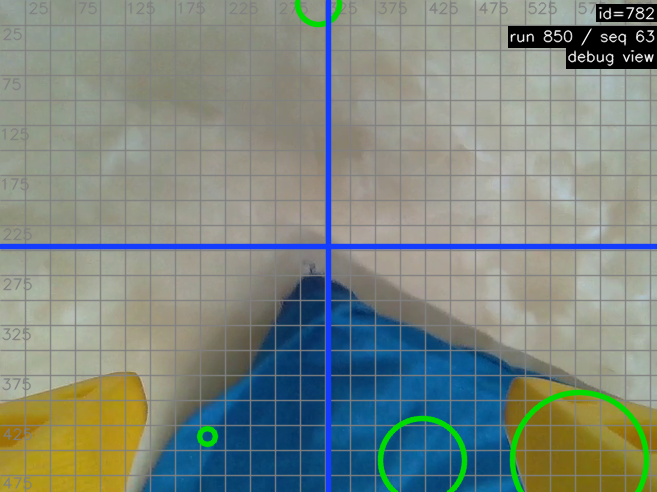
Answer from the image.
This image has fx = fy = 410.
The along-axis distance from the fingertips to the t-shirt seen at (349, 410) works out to 4.0 cm.
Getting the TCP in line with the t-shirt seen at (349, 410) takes 0.9 cm right and 4.9 cm down.
